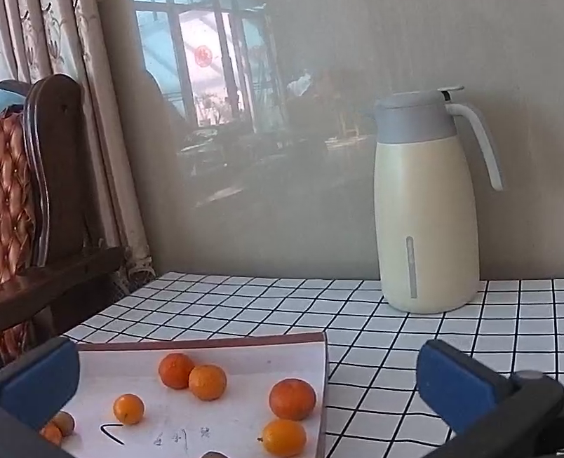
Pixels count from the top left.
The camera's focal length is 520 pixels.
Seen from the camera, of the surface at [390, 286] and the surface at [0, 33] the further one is the surface at [0, 33].
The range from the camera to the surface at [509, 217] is 69.0 cm.
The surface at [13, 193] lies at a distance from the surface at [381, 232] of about 64.6 cm.
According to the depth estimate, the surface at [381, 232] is 65.9 cm from the camera.
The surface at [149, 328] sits 72.0 cm from the camera.
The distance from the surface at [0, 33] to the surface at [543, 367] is 111.7 cm.
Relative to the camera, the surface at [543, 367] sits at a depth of 47.3 cm.
